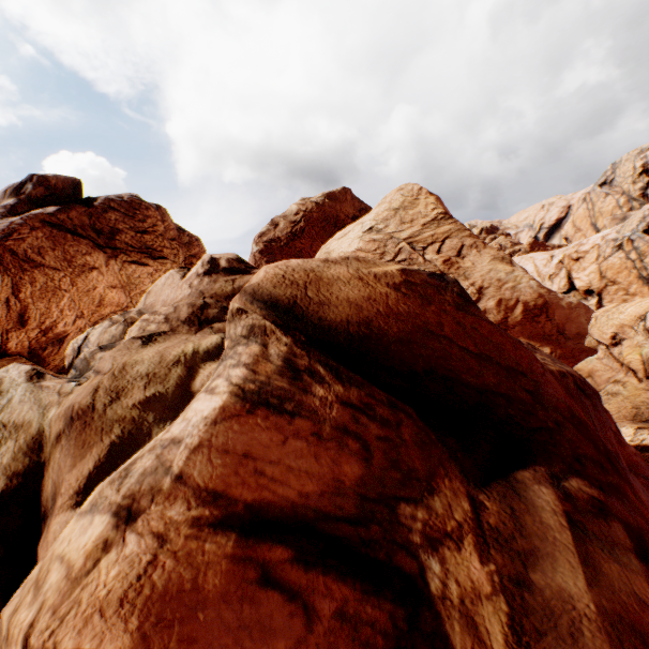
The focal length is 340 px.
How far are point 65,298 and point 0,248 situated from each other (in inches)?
172

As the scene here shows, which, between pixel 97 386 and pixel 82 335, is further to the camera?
pixel 82 335

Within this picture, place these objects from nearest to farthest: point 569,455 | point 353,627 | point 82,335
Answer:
point 353,627 < point 569,455 < point 82,335

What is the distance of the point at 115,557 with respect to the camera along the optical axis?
275 centimetres

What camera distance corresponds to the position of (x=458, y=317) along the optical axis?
6030 millimetres

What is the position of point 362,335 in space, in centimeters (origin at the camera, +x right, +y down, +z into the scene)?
(61, 18, 548)

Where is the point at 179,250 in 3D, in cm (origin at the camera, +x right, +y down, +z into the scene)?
(-1390, -715, 3280)

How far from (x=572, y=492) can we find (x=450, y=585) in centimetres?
219

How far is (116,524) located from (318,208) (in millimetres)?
59232

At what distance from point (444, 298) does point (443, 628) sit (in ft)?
15.0

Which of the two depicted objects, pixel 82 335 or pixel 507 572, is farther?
pixel 82 335

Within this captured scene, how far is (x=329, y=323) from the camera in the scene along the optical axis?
5571 mm

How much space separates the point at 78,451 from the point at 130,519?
3.36 metres

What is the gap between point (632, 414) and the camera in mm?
17972

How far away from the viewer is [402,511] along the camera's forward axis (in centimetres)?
429

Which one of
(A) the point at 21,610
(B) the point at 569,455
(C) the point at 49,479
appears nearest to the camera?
(A) the point at 21,610

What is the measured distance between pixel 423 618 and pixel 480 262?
112 ft

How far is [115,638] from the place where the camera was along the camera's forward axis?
2288 millimetres

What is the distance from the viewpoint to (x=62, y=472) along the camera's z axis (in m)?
5.52

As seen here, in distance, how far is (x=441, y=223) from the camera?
37.4 m

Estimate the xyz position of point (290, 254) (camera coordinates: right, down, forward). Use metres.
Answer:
(-5.41, -11.31, 55.07)

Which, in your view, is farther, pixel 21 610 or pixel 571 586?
pixel 571 586

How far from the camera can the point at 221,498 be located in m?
3.49
